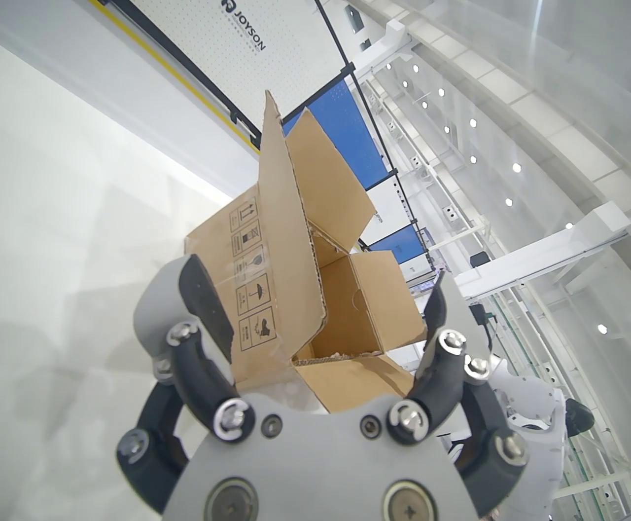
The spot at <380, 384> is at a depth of 28.2 cm.
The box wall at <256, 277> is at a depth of 26.4 cm.
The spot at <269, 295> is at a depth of 24.6 cm.
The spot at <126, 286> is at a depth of 26.9 cm.
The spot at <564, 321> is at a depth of 518.0 cm.
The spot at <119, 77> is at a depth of 121.1 cm.
